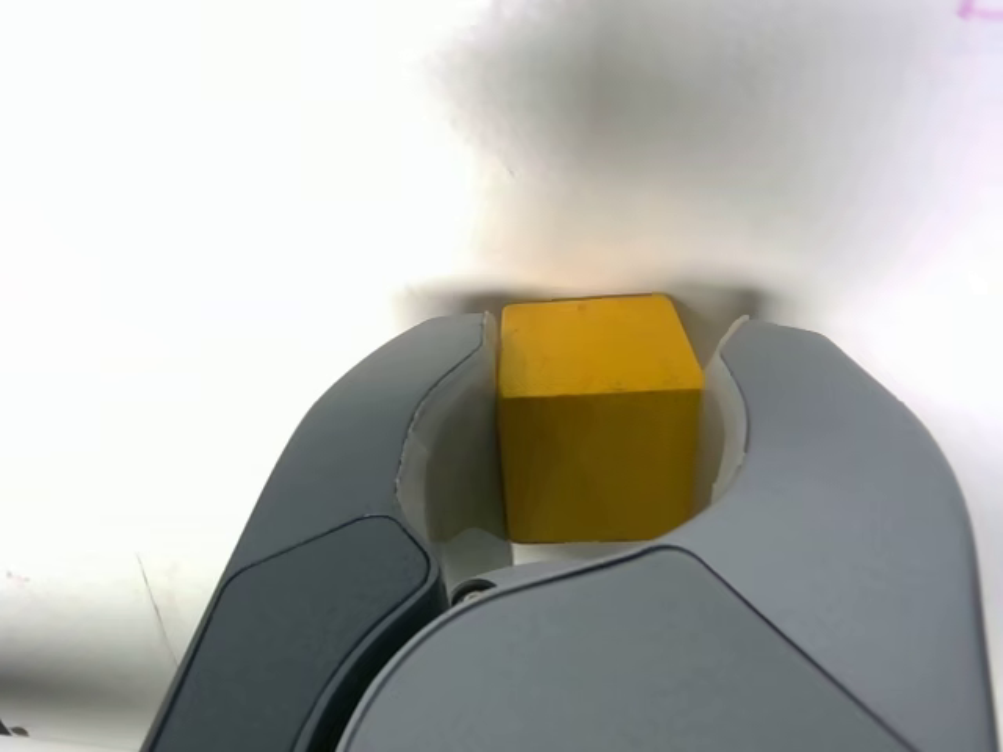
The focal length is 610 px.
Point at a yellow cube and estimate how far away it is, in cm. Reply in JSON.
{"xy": [601, 411], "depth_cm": 11.3}
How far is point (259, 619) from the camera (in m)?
0.07
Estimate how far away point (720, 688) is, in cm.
5.1
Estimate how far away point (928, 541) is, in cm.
6.2
